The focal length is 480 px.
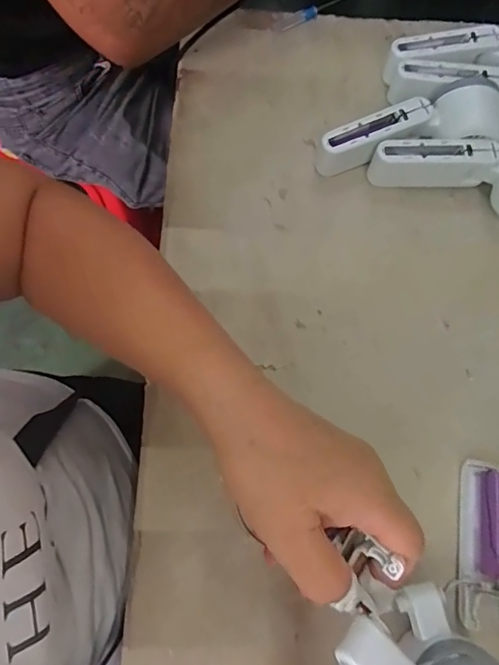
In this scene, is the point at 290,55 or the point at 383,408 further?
the point at 290,55

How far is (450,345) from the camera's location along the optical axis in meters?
0.397

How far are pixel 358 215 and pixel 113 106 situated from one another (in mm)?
366

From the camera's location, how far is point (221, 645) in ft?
1.122

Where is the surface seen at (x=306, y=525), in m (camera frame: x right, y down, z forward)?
(0.024, 0.081, 0.216)

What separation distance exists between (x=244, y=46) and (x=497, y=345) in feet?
1.181

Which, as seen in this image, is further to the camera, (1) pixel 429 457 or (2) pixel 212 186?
(2) pixel 212 186

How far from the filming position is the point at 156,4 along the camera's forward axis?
333mm

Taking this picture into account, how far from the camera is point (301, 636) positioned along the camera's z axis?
34.4 cm

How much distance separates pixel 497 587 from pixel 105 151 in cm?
58.0

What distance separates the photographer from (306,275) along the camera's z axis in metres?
0.398

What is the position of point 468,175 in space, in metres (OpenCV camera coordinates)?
(0.193, -0.139, 0.416)

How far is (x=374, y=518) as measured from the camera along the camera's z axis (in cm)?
22.6

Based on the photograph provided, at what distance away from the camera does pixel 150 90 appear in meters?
0.597

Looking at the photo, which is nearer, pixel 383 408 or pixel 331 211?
pixel 383 408

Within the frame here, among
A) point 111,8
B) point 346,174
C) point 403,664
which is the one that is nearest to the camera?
point 403,664

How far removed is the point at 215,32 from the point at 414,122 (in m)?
0.217

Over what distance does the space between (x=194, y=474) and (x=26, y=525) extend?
0.455 ft

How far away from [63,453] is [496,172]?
16.60 inches

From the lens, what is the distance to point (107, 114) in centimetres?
58.8

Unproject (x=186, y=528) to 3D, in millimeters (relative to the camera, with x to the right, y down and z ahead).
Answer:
(-44, 134, 354)

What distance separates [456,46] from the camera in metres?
0.422

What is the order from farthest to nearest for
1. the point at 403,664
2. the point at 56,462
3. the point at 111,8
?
1. the point at 56,462
2. the point at 111,8
3. the point at 403,664
